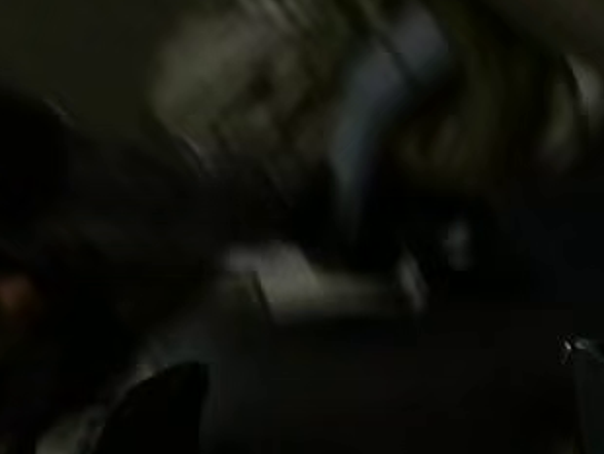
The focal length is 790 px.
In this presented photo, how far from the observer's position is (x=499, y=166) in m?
0.98

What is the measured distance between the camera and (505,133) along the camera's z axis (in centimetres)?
97.3

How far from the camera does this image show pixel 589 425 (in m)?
0.10

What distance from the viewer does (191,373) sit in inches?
4.41

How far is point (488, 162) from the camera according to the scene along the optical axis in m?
0.97

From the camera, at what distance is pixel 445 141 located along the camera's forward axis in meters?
0.98
